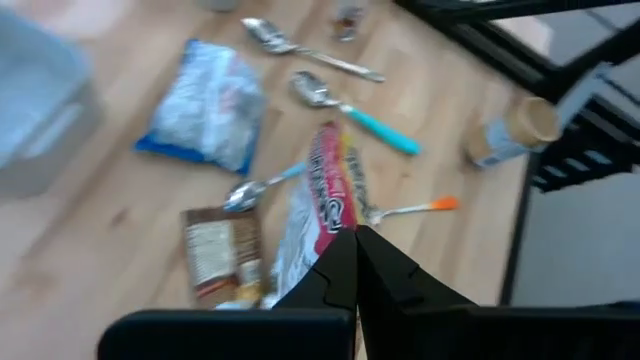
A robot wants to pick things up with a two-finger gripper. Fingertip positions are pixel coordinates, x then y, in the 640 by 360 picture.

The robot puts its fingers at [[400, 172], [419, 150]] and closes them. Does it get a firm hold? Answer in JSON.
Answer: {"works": false, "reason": "off_balance"}

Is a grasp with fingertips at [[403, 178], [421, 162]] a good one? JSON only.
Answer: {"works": false, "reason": "misses"}

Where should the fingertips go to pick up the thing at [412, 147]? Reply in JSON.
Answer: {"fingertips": [[375, 143], [383, 122]]}

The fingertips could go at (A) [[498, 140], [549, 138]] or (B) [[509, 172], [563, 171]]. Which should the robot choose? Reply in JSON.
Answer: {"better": "A", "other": "misses"}

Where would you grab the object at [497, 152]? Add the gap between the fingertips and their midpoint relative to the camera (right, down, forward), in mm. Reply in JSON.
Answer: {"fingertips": [[505, 102], [539, 158]], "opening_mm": 83, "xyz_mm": [254, -67, 409]}

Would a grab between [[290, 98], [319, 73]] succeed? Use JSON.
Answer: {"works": true}

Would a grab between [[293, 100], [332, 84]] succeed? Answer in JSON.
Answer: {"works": true}

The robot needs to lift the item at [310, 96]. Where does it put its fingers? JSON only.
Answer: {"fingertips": [[300, 106], [324, 79]]}

